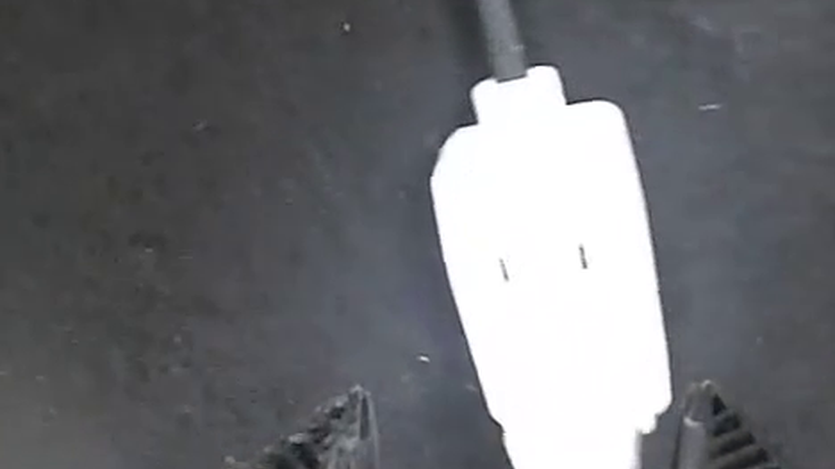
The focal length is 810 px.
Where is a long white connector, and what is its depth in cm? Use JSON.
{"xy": [548, 273], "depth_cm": 12.2}
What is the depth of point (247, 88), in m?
0.130
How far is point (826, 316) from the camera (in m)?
0.142
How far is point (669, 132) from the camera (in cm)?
12.8
